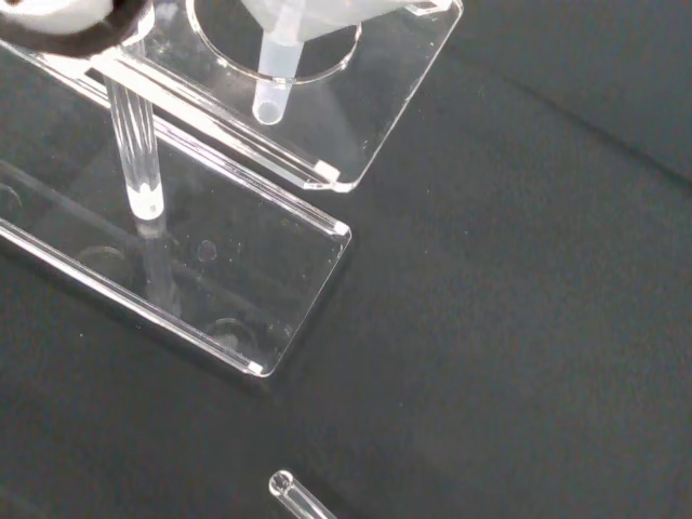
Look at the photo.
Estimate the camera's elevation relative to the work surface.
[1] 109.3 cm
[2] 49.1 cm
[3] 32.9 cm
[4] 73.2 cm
3
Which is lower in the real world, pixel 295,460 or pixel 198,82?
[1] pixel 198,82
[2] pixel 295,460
2
